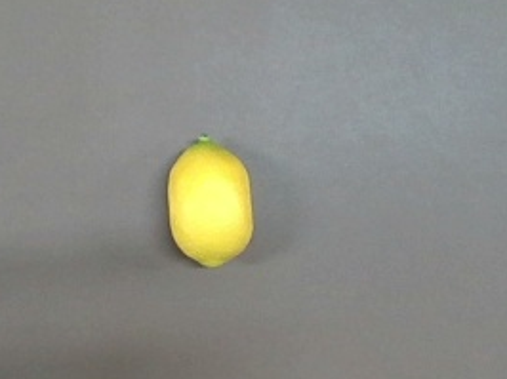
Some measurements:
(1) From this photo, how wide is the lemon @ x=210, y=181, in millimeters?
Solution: roughly 56 mm
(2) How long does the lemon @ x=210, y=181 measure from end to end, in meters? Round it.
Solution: roughly 0.09 m
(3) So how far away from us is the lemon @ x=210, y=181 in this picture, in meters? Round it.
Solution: roughly 0.49 m
